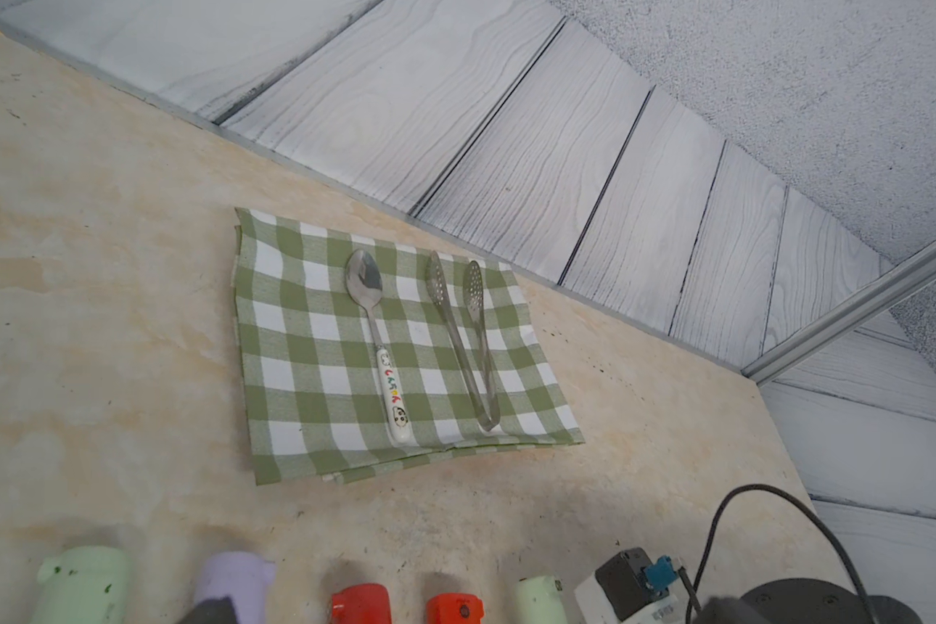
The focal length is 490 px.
To bring the tool in line with the spoon at (363,276), nudge it left.
The gripper's remaining advance to be level with the spoon at (363,276) is 36.1 centimetres.
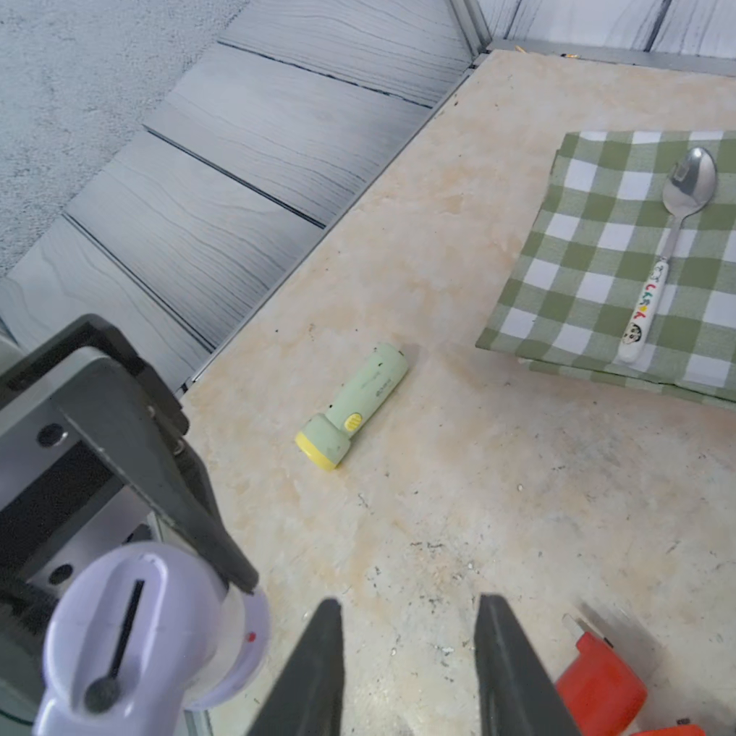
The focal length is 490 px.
To bring the tool in line with the spoon at (690,185), nudge it right.
The gripper's remaining advance to be level with the spoon at (690,185) is 32.0 centimetres.
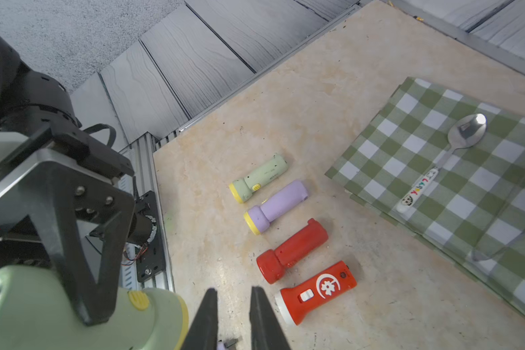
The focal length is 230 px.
To bring the tool in line with the spoon at (466,131), nudge it right.
The gripper's remaining advance to be level with the spoon at (466,131) is 25.6 centimetres.
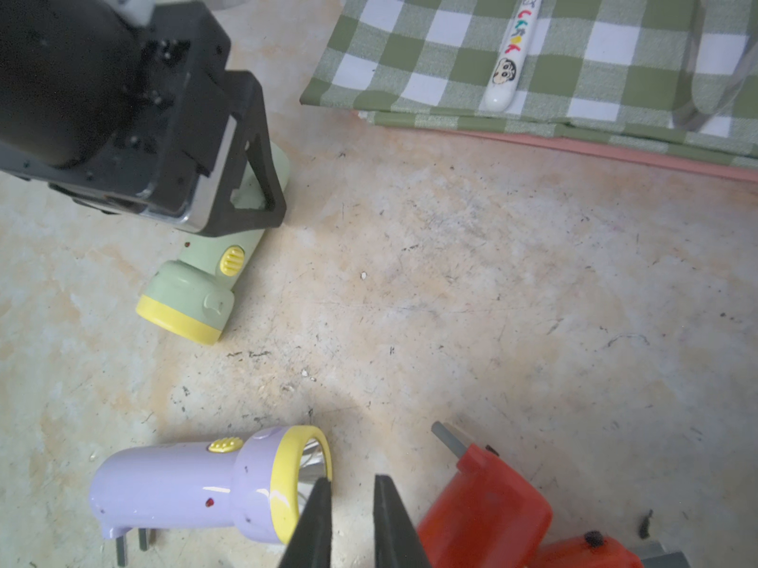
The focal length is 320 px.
To bring the tool in line with the cloth at (406,66), nudge it right.
The gripper's remaining advance to be level with the cloth at (406,66) is 18.0 centimetres.
